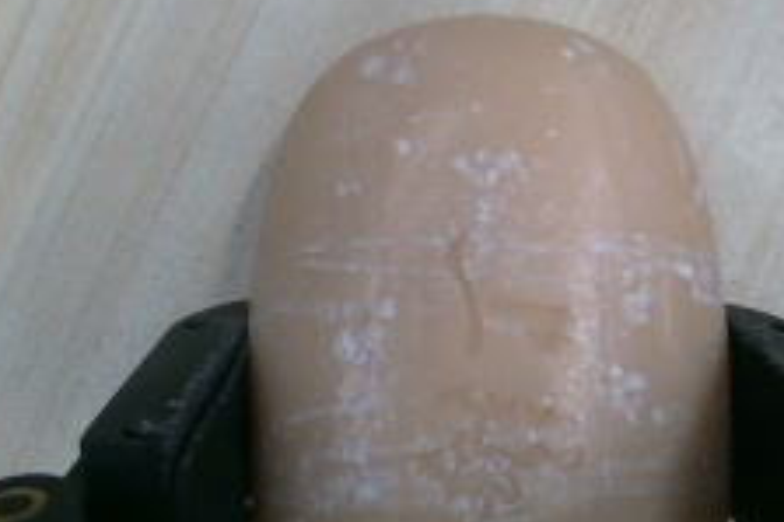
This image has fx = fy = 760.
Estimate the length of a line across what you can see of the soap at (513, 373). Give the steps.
Physical span ≈ 5.1 cm
Edges: (253, 373), (726, 373)
Apparent span = 726 - 253 = 473 px
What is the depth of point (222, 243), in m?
0.113
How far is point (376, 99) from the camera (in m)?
0.082
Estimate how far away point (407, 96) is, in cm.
8.0
